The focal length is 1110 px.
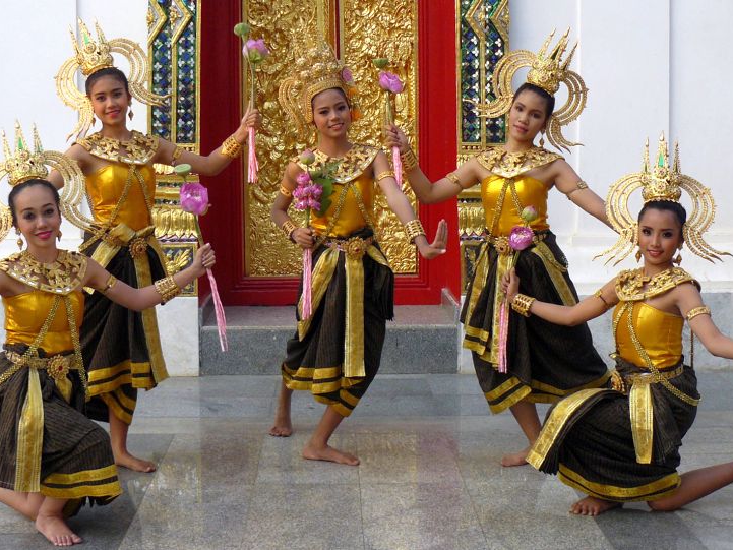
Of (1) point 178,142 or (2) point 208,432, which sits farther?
(1) point 178,142

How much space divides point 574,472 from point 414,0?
3.91 m

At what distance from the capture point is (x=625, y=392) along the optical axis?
14.0 ft

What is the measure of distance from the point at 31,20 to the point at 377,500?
390 centimetres

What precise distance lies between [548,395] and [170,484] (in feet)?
5.57

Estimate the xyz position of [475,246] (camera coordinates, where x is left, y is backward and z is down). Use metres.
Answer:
(-0.63, -6.49, -0.17)

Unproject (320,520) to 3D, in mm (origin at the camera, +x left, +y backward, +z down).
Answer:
(174, -4232, 931)

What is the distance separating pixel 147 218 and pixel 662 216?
225 cm

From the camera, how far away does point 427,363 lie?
21.9ft

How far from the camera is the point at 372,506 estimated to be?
4.39 metres

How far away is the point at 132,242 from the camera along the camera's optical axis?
16.1 feet

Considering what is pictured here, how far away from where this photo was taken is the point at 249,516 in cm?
426

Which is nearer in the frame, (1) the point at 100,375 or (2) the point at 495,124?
(1) the point at 100,375

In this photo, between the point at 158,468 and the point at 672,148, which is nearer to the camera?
the point at 158,468

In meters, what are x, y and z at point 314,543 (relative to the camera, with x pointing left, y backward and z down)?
(0.19, -4.00, 0.97)

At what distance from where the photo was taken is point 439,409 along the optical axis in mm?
5873

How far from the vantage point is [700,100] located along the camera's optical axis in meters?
6.99

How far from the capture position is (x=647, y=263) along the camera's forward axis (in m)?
4.29

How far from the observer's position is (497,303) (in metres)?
4.92

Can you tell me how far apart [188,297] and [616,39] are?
9.99 feet

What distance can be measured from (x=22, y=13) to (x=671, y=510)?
4.73 metres
